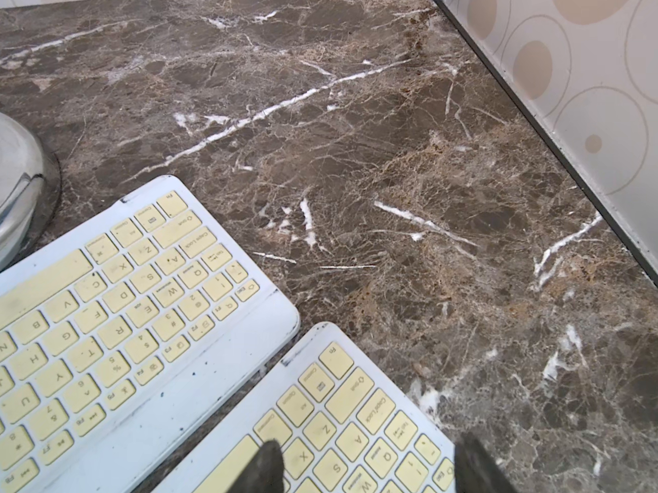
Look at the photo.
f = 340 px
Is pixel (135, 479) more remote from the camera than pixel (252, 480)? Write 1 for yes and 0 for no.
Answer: 1
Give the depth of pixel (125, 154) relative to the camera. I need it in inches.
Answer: 11.1 inches.
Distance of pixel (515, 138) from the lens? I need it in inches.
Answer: 11.8 inches.
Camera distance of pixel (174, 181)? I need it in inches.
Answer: 10.4 inches.
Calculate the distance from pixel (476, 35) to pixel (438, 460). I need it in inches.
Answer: 19.1 inches.
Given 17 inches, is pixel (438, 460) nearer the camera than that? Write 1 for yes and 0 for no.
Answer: 1
